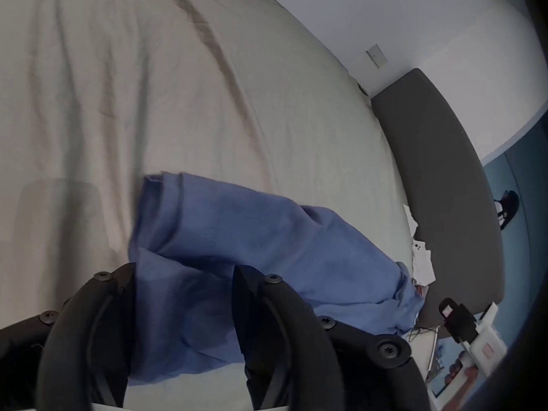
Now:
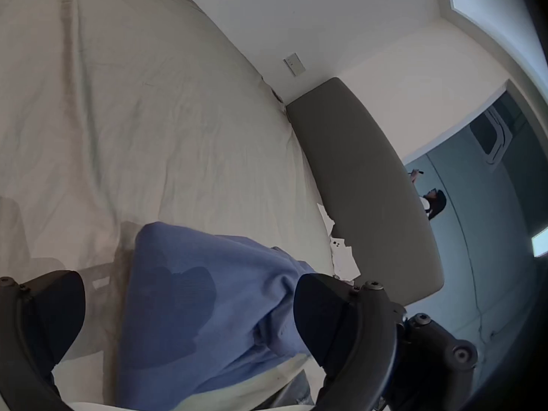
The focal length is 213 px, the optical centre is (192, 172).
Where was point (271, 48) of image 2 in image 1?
[353, 39]
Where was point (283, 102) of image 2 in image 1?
[368, 95]
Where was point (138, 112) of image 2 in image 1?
[288, 134]
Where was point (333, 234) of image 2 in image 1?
[415, 237]
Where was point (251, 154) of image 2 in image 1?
[357, 160]
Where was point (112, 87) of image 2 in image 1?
[268, 112]
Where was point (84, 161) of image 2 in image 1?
[271, 185]
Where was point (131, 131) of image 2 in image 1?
[290, 153]
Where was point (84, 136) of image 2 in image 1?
[266, 163]
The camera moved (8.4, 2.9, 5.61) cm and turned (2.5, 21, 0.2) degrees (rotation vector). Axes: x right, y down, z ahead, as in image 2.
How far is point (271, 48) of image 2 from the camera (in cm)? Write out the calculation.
Same point in image 1: (353, 39)
Lens distortion: too large to triangulate
Depth by eye ≈ 117.6 cm
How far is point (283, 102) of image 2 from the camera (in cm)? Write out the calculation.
Same point in image 1: (368, 95)
Lens distortion: too large to triangulate
Depth by eye ≈ 150.4 cm
